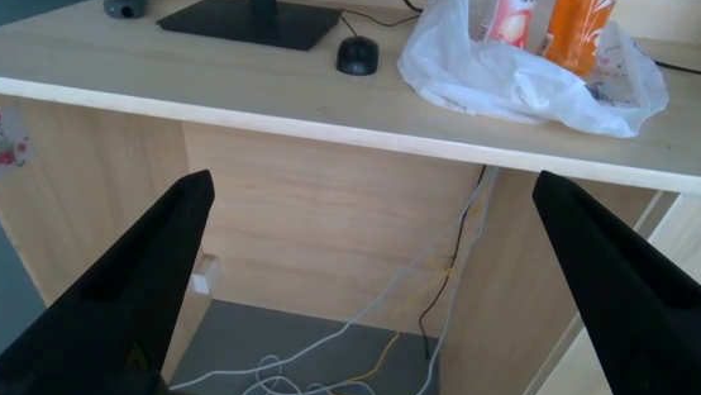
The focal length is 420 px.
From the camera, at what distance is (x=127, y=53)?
50.6 centimetres

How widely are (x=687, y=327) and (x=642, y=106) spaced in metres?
0.455

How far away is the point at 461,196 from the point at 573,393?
1.622 ft

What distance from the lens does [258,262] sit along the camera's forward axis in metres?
1.251

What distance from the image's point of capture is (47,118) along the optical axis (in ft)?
2.013

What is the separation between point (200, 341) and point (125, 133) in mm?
741

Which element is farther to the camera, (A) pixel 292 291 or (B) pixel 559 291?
(A) pixel 292 291

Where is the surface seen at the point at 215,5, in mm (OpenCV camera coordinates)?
(-215, -306, 669)

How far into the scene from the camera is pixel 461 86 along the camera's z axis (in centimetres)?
43.6

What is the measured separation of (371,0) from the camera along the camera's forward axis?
0.792 meters

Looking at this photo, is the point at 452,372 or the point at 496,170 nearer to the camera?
the point at 496,170

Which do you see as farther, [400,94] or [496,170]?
[496,170]

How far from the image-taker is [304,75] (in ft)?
1.637

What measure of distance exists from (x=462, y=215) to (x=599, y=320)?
94.6cm

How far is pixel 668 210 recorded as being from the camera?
0.411 meters

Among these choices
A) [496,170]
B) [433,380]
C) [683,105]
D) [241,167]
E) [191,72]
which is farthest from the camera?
[433,380]

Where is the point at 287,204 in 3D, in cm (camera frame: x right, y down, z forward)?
(-16.2, 2.1, 110.0)

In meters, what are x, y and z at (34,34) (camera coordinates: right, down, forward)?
(-0.406, -0.209, 0.536)

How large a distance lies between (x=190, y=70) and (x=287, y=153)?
0.526 m

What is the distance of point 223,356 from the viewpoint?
124.1 cm

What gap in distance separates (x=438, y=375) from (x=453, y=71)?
1020mm

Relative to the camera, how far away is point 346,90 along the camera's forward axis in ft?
1.545

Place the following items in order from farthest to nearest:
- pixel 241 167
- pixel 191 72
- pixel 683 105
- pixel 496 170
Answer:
pixel 241 167, pixel 496 170, pixel 683 105, pixel 191 72
